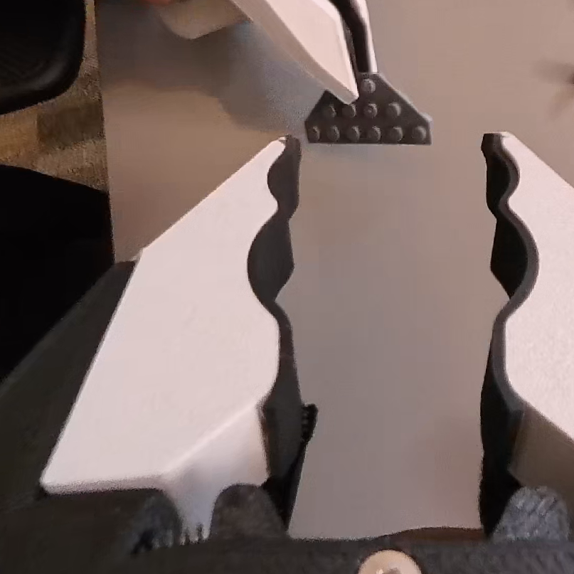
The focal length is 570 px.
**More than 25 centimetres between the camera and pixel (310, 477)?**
no

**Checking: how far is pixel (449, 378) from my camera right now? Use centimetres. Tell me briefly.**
The depth of pixel (449, 378) is 18.3 centimetres.

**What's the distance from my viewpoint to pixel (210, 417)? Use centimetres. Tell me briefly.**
From the lens, pixel (210, 417) is about 7.5 centimetres away.

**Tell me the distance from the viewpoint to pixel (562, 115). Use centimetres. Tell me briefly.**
From the viewpoint of this photo, pixel (562, 115) is 18.2 centimetres away.

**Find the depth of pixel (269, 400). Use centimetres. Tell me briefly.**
Looking through the camera, pixel (269, 400) is about 7.6 centimetres away.

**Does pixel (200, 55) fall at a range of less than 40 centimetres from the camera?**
yes

